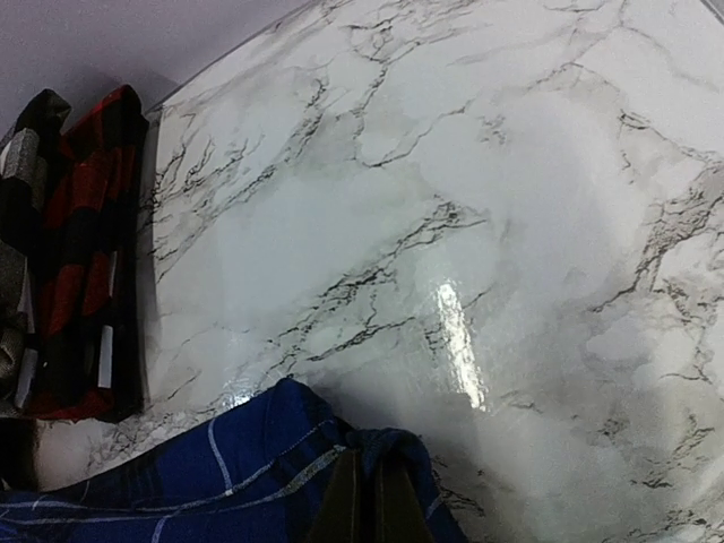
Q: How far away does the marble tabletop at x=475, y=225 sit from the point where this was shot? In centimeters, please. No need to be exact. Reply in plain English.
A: Relative to the camera, the marble tabletop at x=475, y=225 sits at a depth of 14 centimeters.
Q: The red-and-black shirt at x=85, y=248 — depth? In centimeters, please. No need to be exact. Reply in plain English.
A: The distance from the camera to the red-and-black shirt at x=85, y=248 is 18 centimeters.
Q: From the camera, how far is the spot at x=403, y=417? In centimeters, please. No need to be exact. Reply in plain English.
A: The depth of the spot at x=403, y=417 is 14 centimeters.
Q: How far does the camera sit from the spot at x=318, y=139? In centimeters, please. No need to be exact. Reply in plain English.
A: The spot at x=318, y=139 has a depth from the camera of 18 centimeters.
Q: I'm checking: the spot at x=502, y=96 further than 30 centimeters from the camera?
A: no
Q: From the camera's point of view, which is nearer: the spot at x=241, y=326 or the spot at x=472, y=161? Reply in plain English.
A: The nearer to the camera, of the spot at x=241, y=326 and the spot at x=472, y=161, is the spot at x=472, y=161.
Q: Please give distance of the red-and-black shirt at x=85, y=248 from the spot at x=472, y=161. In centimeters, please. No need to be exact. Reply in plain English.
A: The distance of the red-and-black shirt at x=85, y=248 from the spot at x=472, y=161 is about 20 centimeters.
